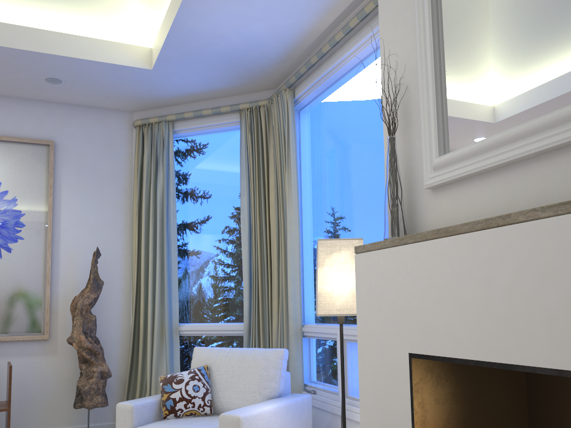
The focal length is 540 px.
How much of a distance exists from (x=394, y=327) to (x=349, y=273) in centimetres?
56

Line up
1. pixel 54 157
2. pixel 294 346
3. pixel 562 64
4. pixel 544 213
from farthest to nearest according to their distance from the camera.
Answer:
pixel 54 157
pixel 294 346
pixel 562 64
pixel 544 213

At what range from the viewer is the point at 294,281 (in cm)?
344

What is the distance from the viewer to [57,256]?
398 cm

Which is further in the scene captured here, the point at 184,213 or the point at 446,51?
the point at 184,213

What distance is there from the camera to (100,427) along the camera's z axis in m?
3.89

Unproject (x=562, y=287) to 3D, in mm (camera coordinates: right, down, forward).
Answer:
(583, 155, 1139)

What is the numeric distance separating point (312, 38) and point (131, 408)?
2299 millimetres

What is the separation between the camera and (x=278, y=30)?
3185 millimetres

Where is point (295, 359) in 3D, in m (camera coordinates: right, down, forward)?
(0.06, 0.91, 3.35)

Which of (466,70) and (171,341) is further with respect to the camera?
(171,341)

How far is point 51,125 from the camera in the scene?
4129mm

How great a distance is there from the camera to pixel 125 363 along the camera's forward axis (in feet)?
13.3

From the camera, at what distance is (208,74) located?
3734 millimetres

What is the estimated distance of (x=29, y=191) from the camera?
3.98 m

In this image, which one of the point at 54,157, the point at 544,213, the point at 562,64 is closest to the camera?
the point at 544,213

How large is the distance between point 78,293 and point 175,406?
1594 mm

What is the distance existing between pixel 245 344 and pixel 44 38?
233 centimetres

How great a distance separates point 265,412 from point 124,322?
1.95 m

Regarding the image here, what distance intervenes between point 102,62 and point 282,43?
117cm

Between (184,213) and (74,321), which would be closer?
(74,321)

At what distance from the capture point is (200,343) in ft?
12.8

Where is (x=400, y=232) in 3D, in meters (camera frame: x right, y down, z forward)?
(0.37, 0.06, 1.73)
